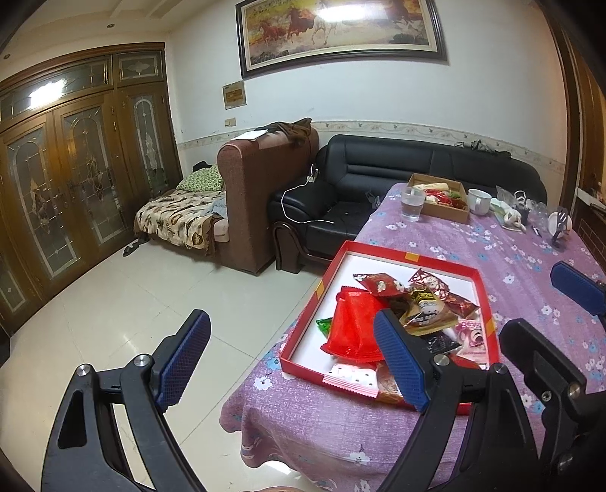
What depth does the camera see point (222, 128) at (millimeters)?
Maybe 2331mm.
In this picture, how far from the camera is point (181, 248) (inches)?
The camera is 82.1in from point (181, 248).
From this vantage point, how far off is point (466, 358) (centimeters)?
Maybe 18.3cm.
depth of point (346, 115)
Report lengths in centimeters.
About 167.3cm.
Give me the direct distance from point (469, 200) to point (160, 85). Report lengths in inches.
Approximately 135.9in.
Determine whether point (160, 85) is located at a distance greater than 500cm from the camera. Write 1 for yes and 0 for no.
0
